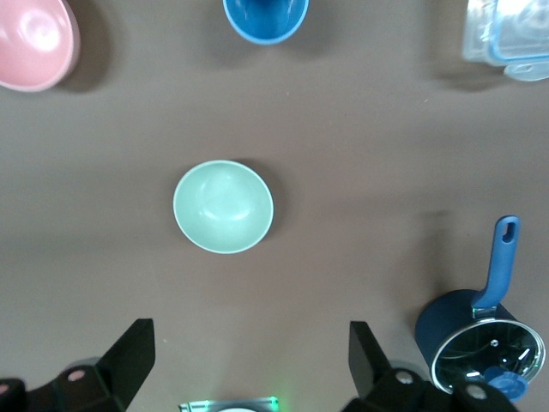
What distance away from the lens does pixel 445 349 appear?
19.42 inches

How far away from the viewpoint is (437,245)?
53.0cm

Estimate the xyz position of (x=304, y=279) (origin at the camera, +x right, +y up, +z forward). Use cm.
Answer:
(4.7, -12.0, 55.4)

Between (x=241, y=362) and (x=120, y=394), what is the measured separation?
0.549 metres

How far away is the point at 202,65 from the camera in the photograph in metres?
0.435

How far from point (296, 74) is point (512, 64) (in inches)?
9.83

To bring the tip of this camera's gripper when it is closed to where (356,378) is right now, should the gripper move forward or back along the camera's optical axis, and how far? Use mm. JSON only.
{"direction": "back", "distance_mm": 29}

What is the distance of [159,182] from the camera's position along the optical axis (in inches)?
19.41

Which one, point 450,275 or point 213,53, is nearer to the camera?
point 213,53

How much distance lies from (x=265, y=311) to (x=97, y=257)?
0.960 ft

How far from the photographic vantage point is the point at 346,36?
423 mm

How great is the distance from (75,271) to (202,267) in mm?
212

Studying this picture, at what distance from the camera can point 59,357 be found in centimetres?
61.3

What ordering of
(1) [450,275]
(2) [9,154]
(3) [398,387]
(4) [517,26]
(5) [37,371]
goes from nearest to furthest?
(3) [398,387]
(4) [517,26]
(2) [9,154]
(1) [450,275]
(5) [37,371]

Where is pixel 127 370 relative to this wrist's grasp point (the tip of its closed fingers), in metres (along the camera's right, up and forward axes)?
(-0.045, -0.001, -0.042)

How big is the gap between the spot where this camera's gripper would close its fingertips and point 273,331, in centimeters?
45.9

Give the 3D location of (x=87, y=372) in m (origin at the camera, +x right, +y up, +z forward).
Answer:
(-0.062, -0.054, 0.108)

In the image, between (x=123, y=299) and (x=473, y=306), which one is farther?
(x=123, y=299)

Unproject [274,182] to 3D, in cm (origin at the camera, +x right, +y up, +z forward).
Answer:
(-0.4, 3.7, 49.5)

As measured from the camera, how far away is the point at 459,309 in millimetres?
517

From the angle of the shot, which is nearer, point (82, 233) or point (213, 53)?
point (213, 53)

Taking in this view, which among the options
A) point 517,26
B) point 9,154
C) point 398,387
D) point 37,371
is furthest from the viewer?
point 37,371

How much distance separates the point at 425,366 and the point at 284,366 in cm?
26.7

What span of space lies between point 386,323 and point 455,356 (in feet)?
0.392

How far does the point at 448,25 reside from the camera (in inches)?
16.48

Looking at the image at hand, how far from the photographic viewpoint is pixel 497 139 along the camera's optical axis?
470 mm

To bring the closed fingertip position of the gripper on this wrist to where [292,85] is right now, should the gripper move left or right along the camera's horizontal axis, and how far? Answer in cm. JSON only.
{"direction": "right", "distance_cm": 3.1}
